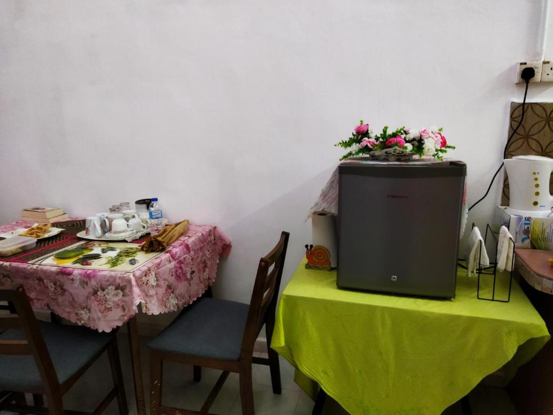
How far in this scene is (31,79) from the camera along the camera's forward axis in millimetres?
2076

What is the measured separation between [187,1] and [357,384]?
6.09 feet

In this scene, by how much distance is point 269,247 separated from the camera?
1942 mm

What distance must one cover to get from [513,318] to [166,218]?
1653 mm

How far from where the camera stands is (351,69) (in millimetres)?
1669

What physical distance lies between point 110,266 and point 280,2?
4.55 ft

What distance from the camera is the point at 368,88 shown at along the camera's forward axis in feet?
5.45

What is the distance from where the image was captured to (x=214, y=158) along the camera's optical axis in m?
1.91

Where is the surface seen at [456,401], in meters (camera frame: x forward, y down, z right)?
(1.15, 0.61, 0.57)

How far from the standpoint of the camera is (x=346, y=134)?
1.72 m

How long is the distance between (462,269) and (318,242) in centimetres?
59

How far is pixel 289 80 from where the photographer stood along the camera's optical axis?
175cm

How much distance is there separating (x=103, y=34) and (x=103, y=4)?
0.15 meters

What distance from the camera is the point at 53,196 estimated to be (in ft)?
7.22

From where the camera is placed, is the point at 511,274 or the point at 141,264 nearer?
the point at 511,274

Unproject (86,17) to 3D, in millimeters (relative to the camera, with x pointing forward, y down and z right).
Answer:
(1924, -1009, -1011)

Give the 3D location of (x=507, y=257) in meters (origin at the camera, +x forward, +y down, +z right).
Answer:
(1.19, 0.16, 0.76)

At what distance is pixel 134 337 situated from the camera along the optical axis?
4.73ft

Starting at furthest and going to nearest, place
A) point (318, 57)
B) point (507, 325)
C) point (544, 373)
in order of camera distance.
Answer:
1. point (318, 57)
2. point (544, 373)
3. point (507, 325)

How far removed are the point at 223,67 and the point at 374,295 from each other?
1.29 m

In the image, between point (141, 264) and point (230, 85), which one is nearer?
point (141, 264)

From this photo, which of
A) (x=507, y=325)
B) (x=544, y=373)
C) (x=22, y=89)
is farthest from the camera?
(x=22, y=89)

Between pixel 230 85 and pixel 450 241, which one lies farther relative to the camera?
pixel 230 85
